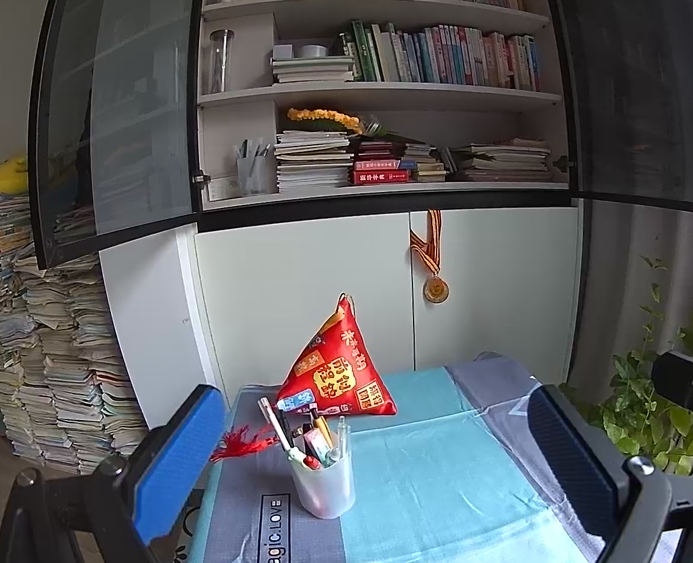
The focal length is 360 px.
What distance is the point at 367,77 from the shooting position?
35.61 inches

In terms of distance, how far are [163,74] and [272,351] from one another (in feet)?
2.423

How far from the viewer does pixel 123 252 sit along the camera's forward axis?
2.458 ft

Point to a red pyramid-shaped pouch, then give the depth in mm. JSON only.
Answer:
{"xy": [341, 371], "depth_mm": 560}

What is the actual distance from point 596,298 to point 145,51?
1.376 metres

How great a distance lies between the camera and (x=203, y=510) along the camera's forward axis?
1.267ft

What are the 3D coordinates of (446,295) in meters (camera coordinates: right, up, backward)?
(0.252, -0.036, -0.887)

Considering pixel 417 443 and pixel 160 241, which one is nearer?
pixel 417 443

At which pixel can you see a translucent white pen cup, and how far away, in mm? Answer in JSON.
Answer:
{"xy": [322, 479], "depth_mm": 361}

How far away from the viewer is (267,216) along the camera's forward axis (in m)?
0.846

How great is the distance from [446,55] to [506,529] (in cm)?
113.0

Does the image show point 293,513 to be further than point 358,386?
No

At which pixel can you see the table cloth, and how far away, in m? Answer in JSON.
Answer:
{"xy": [438, 537], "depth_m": 0.332}

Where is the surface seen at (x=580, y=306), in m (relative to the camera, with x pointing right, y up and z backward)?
(0.744, -0.079, -0.984)

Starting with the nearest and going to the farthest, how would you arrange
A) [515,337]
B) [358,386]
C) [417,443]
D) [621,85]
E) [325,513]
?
[325,513]
[417,443]
[358,386]
[621,85]
[515,337]

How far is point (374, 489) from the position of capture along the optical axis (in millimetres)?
426

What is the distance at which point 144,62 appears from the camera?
58.8 centimetres

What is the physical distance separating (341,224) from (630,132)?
0.783 meters

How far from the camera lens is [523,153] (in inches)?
37.61

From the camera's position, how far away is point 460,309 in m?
0.928
